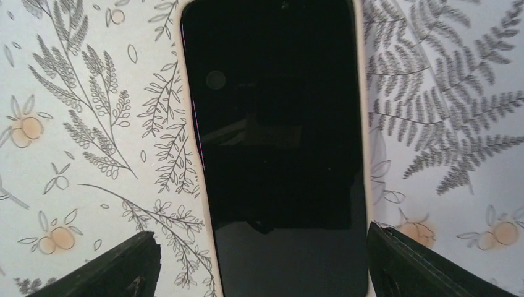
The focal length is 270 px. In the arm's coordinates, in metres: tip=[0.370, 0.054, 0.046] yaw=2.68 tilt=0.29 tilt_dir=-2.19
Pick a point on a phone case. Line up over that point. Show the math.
Phone case: at (359, 15)
Where the gripper would land: (266, 210)
Gap right in the picture ≈ 0.041 m
Gap up in the picture ≈ 0.088 m
Picture right, in the arm's axes = (cos(yaw), sin(yaw)) = (cos(2.68), sin(2.68)) = (-0.895, 0.445)
Picture up, in the arm's axes = (-sin(yaw), cos(yaw)) = (-0.445, -0.895)
Move = gap right × picture right + gap up × picture up = 0.041 × (-0.895, 0.445) + 0.088 × (-0.445, -0.895) = (-0.076, -0.061) m
Target = tip + move = (0.370, 0.054) + (-0.076, -0.061) = (0.294, -0.007) m
Distance to move = √((-0.076)² + (-0.061)²) = 0.097 m
Lined up before moving (within 0.02 m)? 0.097 ≥ 0.02, so no
